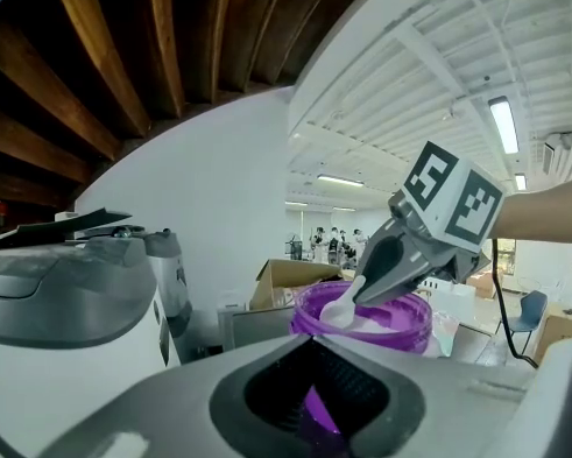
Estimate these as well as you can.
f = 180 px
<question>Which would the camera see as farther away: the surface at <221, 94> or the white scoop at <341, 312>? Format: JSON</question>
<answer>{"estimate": "surface at <221, 94>"}</answer>
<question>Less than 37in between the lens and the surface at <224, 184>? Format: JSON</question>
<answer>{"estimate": false}</answer>
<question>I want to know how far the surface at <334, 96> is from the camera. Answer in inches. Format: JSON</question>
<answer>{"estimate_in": 63.6}</answer>
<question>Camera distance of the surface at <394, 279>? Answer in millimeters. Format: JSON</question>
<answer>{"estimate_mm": 153}</answer>
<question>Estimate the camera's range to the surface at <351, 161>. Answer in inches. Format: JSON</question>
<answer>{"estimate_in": 121.5}</answer>
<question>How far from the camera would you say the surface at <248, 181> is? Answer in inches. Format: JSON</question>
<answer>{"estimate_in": 56.1}</answer>
